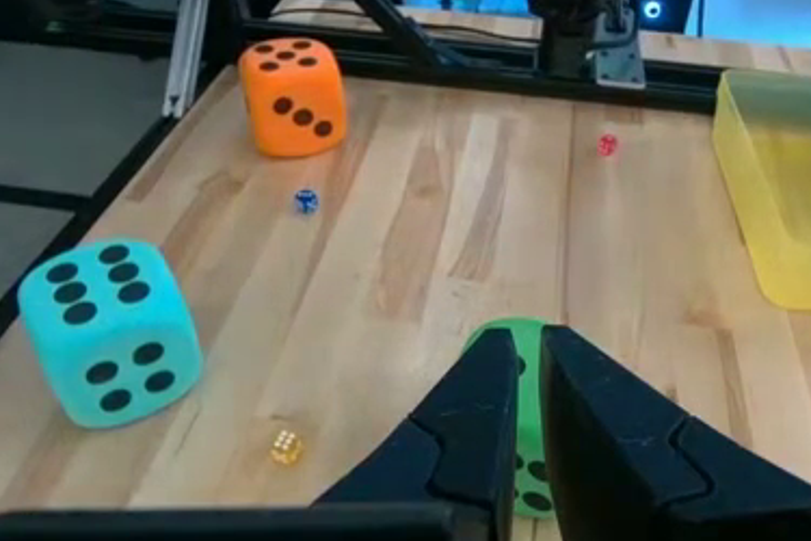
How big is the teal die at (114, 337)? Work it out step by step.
True size ≈ 10.6 cm
Endpoints: (78, 247), (145, 414)
Apparent size = √((145 − 78)² + (414 − 247)²) = 180 px
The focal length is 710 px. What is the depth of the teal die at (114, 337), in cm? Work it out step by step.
Distance from the camera = focal length × true size ÷ apparent size = 710 × 10.6 ÷ 180 = 41.8 cm
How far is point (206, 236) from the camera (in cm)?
54.9
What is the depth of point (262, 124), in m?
0.600
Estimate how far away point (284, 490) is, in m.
0.395
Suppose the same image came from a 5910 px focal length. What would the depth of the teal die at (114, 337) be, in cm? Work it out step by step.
Distance from the camera = focal length × true size ÷ apparent size = 5910 × 10.6 ÷ 180 = 348.0 cm
